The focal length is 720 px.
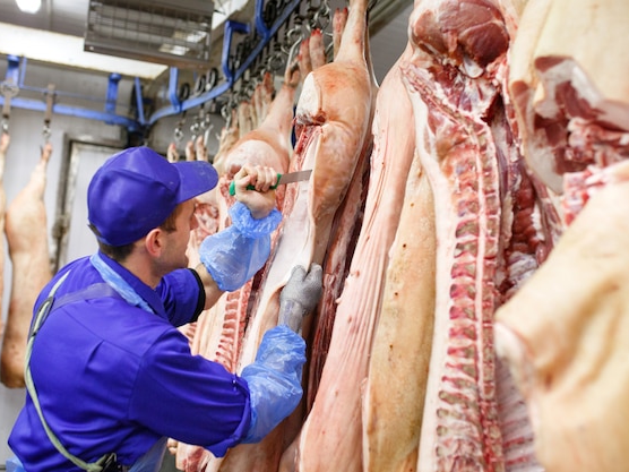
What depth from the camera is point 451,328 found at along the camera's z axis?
1.26 meters

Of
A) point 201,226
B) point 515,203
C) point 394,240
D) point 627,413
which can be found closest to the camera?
point 627,413

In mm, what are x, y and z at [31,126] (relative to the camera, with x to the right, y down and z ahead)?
(-2291, -887, 5833)

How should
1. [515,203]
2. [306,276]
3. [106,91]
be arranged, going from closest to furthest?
[515,203] → [306,276] → [106,91]

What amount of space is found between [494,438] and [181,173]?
1282 millimetres

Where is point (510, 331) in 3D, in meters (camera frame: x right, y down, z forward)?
(0.21, 0.10, 0.77)

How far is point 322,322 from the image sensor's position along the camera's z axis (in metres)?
2.00

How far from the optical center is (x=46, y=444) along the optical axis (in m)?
1.95

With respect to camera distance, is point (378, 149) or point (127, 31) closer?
point (378, 149)

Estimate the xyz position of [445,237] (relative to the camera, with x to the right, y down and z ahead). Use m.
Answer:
(0.24, 0.00, 1.32)

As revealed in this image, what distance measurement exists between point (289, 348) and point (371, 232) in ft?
1.35

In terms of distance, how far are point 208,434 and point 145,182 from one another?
715 millimetres

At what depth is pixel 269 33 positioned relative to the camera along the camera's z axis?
3265mm

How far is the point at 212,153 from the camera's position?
5.49 m

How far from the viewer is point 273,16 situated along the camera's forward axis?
329 centimetres

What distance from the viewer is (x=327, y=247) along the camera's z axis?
2.08m

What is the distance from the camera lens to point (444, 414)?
4.13 feet

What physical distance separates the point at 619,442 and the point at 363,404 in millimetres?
780

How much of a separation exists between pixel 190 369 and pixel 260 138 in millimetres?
1069

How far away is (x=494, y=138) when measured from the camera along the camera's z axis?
139 cm

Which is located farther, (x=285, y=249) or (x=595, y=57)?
(x=285, y=249)

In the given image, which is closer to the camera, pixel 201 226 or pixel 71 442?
pixel 71 442

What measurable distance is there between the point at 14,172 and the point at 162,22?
261 centimetres
